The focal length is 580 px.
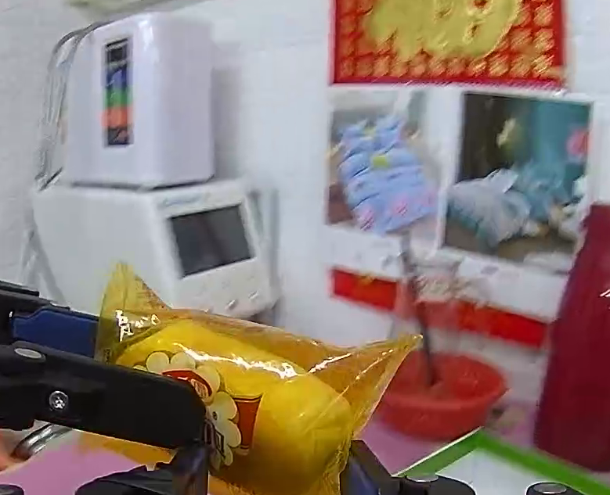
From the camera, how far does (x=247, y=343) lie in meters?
0.153

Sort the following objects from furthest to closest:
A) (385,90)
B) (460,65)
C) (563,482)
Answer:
1. (385,90)
2. (460,65)
3. (563,482)

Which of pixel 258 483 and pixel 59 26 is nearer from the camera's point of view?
pixel 258 483

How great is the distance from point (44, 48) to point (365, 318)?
886mm

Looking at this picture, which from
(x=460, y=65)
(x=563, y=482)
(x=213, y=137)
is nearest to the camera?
(x=563, y=482)

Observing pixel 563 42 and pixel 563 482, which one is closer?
pixel 563 482

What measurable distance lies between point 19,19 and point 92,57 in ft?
1.096

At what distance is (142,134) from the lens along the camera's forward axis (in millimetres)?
870

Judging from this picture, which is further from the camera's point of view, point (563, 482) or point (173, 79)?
point (173, 79)

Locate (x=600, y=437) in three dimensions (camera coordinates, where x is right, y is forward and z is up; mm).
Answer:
(343, 584, -209)

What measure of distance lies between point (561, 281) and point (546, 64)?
0.275m

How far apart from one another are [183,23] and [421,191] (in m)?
0.457

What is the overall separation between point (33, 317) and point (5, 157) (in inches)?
42.50

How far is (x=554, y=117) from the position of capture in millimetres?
672

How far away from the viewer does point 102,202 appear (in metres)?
0.913

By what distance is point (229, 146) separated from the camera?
1050 millimetres

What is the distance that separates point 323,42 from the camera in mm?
892

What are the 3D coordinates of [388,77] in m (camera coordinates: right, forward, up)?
(0.122, 0.821, 0.249)

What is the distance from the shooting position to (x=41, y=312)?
0.600 ft

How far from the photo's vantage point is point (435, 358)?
0.725m

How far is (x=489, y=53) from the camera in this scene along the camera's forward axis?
0.718 metres

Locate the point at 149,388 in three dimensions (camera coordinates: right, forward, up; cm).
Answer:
(-3.5, 12.8, -3.2)

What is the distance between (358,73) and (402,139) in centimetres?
12.9
